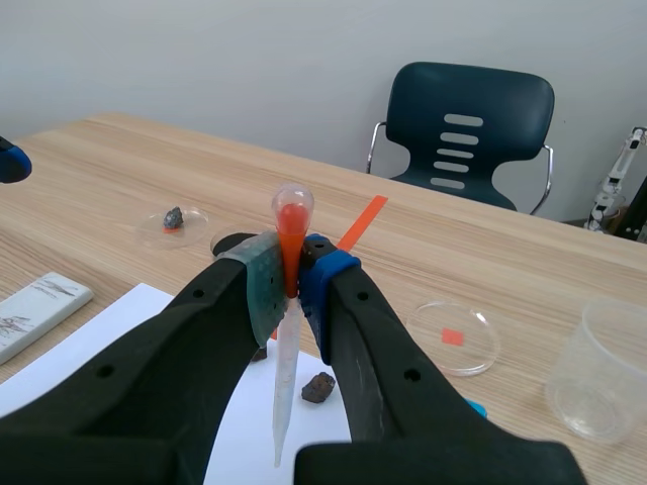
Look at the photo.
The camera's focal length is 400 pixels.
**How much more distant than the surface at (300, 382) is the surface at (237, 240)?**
16.1 cm

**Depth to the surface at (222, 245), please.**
50.3 cm

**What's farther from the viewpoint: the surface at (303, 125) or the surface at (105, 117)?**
the surface at (303, 125)

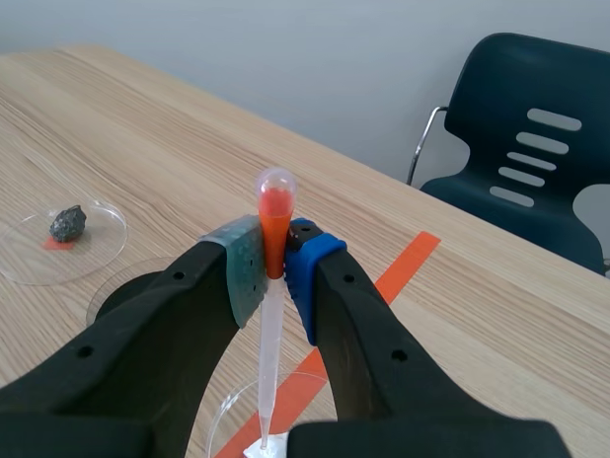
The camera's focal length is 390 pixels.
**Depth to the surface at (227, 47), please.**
93.6 cm

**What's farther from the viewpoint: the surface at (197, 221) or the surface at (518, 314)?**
the surface at (197, 221)

